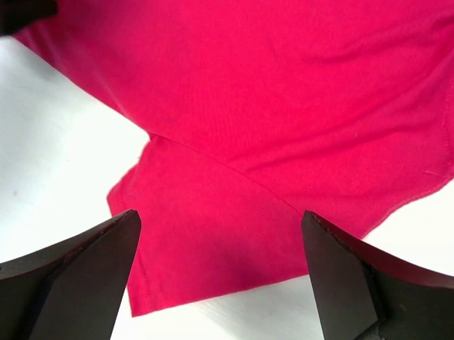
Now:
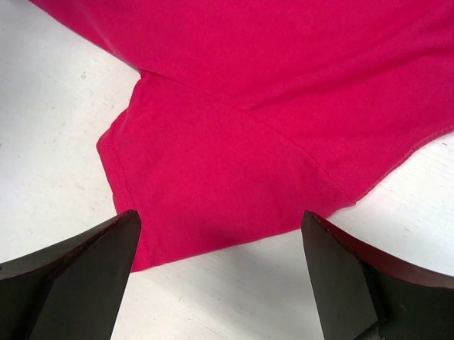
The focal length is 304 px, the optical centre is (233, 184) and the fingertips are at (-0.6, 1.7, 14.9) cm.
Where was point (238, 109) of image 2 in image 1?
[235, 171]
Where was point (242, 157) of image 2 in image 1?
[239, 213]
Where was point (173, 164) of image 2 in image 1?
[176, 217]
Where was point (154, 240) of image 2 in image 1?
[156, 286]
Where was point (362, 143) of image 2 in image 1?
[345, 205]
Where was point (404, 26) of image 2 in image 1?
[378, 106]
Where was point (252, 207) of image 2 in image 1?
[248, 258]
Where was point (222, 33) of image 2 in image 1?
[222, 103]
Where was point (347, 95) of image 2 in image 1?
[332, 162]
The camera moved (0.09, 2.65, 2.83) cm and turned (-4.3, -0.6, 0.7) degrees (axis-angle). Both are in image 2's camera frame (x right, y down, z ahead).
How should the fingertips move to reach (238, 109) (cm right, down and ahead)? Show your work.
Same point in image 1: (235, 171)
Lens distortion: small
With the camera's turn undone = (235, 171) rotated by (4.3, 0.6, -0.7) degrees = (238, 148)
Disparity in y = 148 - 109 = 39 px
Pixels from centre = 148 - 184 = -36 px
Depth = (focal length * move down - pixels from centre * move ahead) / disparity = (304 * 2.65 - (-36) * 2.83) / 39 = (805.6 - (-101.88)) / 39 = 907.48 / 39 = 23.3 cm
Right of the camera = (x - centre x) * depth / focal length = (238 - 233) * 23.3 / 304 = 0.4 cm
Down from the camera = (y - centre y) * depth / focal length = (109 - 184) * 23.3 / 304 = -5.7 cm
Offset = (right, down, depth) - fingertips = (0.4, -5.7, 23.3) - (-0.6, 1.7, 14.9) = (1.0, -7.4, 8.4) cm
Would the fingertips close on that exact spot? no
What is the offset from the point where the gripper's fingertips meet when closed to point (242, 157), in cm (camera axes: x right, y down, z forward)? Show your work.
Same point in image 1: (239, 213)
Lens distortion: small
With the camera's turn undone = (239, 213) rotated by (4.3, 0.6, -0.7) degrees = (242, 190)
Disparity in y = 190 - 157 = 33 px
Pixels from centre = 190 - 184 = 6 px
Depth = (focal length * move down - pixels from centre * move ahead) / disparity = (304 * 2.65 - 6 * 2.83) / 33 = (805.6 - 16.98) / 33 = 788.62 / 33 = 23.9 cm
Right of the camera = (x - centre x) * depth / focal length = (242 - 233) * 23.9 / 304 = 0.7 cm
Down from the camera = (y - centre y) * depth / focal length = (157 - 184) * 23.9 / 304 = -2.1 cm
Offset = (right, down, depth) - fingertips = (0.7, -2.1, 23.9) - (-0.6, 1.7, 14.9) = (1.3, -3.8, 9.0) cm
Would the fingertips close on that exact spot? no
